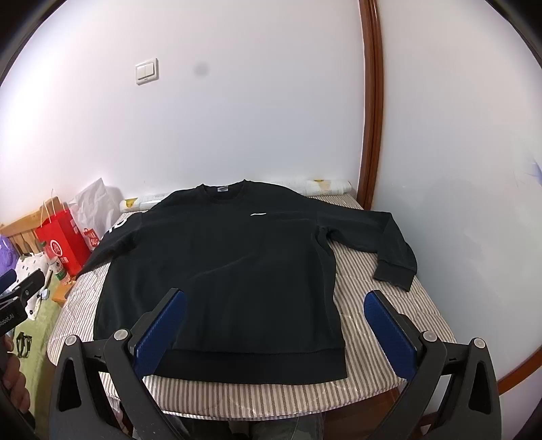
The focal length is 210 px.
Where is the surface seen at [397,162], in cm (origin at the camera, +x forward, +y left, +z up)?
(57.6, -39.0, 21.4)

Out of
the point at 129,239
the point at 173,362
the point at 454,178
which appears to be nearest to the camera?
the point at 173,362

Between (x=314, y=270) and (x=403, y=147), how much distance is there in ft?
1.555

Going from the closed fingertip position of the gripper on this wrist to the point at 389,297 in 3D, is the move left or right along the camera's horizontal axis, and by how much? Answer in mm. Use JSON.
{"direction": "right", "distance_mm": 223}

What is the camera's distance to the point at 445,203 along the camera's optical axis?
1.304ft

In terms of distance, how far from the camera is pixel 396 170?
59.5cm

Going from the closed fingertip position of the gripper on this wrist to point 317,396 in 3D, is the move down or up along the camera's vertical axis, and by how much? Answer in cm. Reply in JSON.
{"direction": "down", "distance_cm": 19.7}

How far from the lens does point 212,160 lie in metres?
0.691

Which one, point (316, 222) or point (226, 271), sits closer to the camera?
point (226, 271)

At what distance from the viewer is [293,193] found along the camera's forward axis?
0.687m

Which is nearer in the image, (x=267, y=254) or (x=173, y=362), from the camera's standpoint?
(x=173, y=362)

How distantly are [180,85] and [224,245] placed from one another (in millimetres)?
551

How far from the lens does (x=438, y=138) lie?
1.230 feet

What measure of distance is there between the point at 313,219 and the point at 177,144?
1.725 ft

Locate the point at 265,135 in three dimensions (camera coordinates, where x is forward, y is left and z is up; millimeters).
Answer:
(667, 36, 317)

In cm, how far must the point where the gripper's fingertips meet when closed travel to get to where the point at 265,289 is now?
26.7

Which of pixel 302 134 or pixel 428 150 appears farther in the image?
pixel 302 134

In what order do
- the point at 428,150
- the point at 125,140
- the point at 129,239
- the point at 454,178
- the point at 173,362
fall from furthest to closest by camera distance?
the point at 125,140 → the point at 129,239 → the point at 428,150 → the point at 454,178 → the point at 173,362

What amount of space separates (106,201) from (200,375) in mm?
753

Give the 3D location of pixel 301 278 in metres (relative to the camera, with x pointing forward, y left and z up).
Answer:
(0.397, -0.049, -0.092)

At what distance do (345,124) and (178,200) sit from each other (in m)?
0.640

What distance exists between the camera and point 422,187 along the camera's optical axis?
47.8 centimetres

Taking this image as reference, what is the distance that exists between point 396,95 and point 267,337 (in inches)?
28.96

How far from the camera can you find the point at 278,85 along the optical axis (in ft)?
1.889

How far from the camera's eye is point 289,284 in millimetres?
387

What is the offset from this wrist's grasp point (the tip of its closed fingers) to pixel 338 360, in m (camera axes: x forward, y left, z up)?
(0.135, -0.092, -0.159)

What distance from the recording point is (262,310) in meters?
0.348
